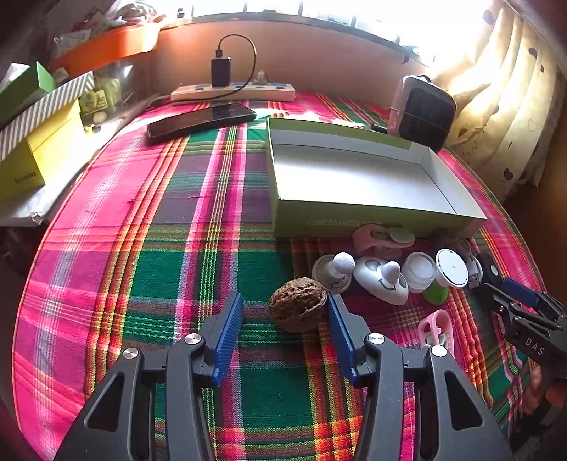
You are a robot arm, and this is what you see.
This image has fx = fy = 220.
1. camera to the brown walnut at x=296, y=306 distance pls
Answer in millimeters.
106 millimeters or so.
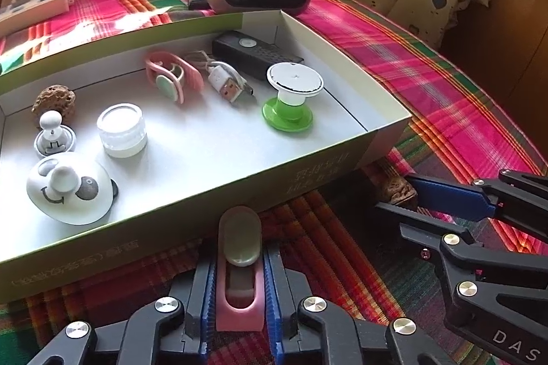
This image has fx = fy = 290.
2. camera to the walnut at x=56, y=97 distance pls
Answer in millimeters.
145 millimeters or so.
